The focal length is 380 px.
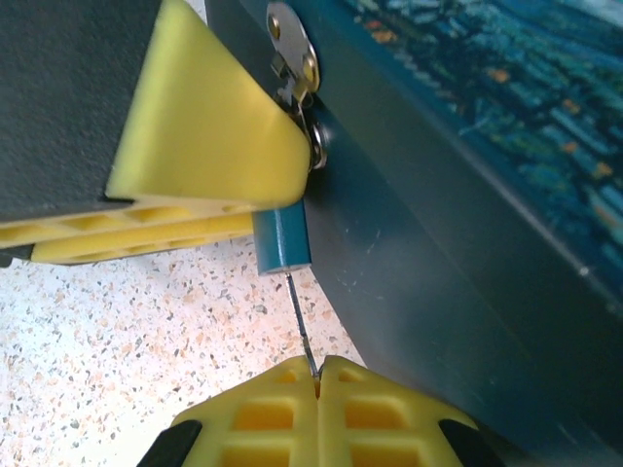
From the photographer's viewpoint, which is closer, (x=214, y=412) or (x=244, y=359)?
(x=214, y=412)

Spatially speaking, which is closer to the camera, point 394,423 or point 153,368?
point 394,423

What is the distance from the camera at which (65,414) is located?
16.6 centimetres

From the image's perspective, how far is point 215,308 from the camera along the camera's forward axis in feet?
0.561

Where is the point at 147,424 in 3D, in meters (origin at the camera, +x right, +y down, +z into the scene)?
(-0.068, 0.077, 0.155)

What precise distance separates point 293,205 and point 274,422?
45mm

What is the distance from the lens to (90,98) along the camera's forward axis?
58mm

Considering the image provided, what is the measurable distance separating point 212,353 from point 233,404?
98 mm

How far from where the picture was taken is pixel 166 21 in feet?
0.201

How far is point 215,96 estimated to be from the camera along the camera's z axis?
0.222ft

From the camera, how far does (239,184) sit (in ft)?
0.239

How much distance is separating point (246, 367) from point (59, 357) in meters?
0.096

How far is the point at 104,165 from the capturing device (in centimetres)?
5.8

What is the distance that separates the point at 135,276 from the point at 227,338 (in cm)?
6.2

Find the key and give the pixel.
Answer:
(301, 326)

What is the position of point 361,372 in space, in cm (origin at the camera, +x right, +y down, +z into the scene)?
(1.0, 2.9, 8.2)

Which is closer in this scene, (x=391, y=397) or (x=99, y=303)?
(x=391, y=397)

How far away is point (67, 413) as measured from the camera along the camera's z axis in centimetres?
16.6
